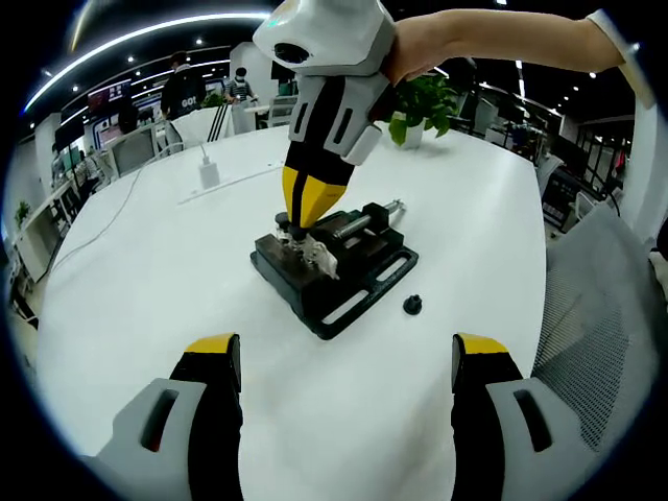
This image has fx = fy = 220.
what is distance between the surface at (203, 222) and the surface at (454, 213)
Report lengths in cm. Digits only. 42.6
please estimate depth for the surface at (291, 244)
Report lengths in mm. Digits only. 193
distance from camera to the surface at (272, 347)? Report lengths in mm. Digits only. 163
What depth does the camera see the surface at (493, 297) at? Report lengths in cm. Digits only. 21.0
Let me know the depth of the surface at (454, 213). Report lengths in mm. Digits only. 358
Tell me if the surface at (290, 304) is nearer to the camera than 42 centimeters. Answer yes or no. yes
